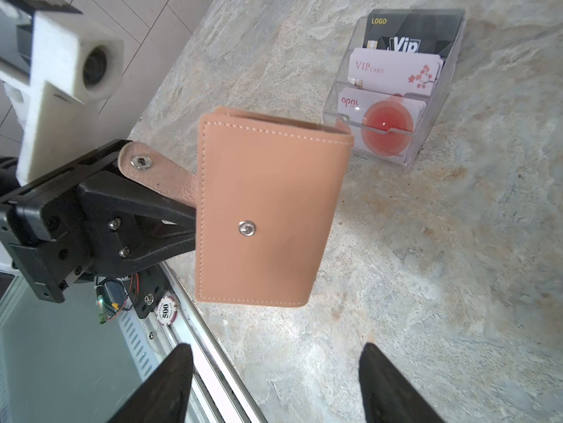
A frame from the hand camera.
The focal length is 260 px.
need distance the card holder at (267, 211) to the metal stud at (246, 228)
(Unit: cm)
1.4
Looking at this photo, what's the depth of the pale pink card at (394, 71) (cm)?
26.1
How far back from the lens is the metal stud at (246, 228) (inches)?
5.4
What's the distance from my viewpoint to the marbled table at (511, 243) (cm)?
22.8
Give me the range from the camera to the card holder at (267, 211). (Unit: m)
0.134
